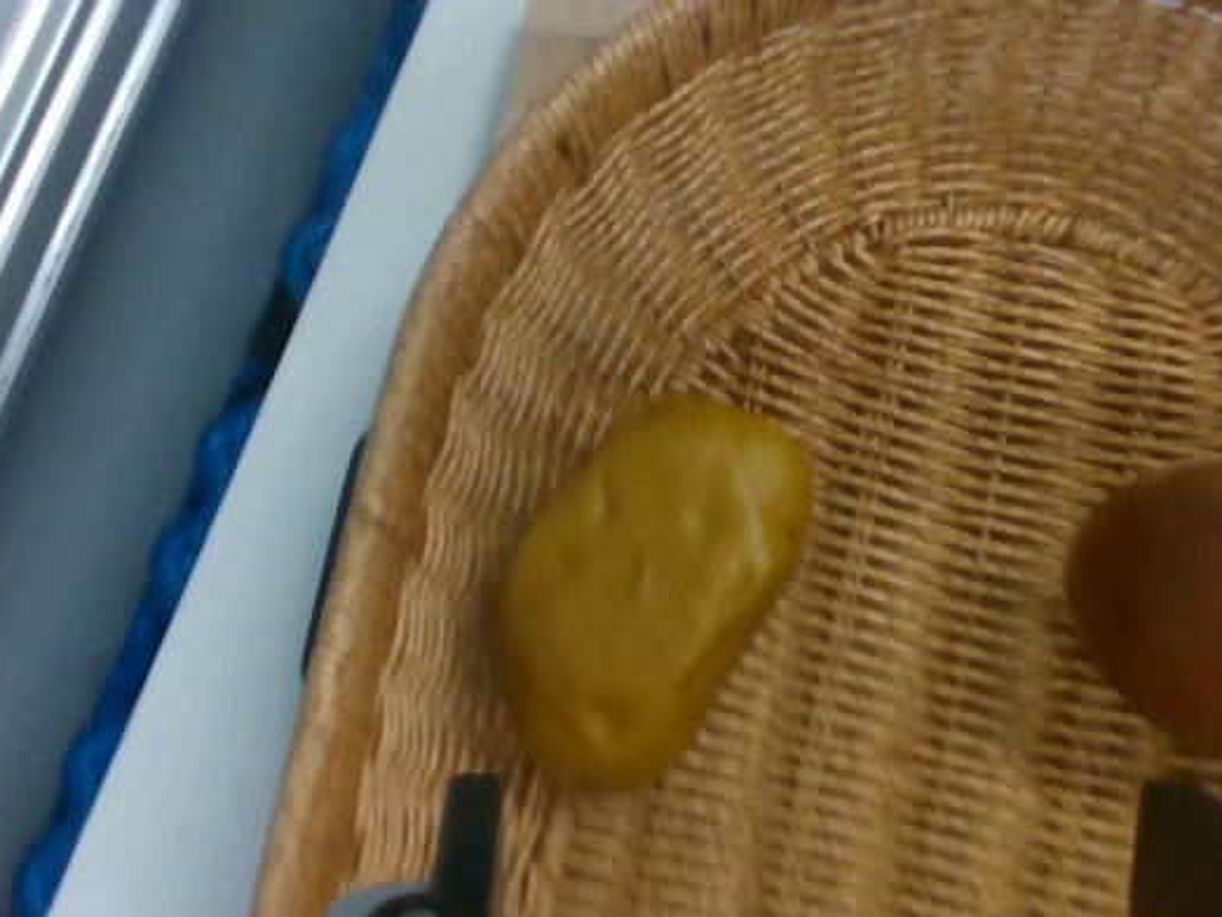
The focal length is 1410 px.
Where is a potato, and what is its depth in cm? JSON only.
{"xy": [648, 585], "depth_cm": 30.5}
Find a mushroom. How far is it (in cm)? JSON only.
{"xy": [1206, 606], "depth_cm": 28.3}
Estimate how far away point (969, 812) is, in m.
0.332
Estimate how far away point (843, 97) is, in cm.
34.6
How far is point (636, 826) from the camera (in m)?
0.344
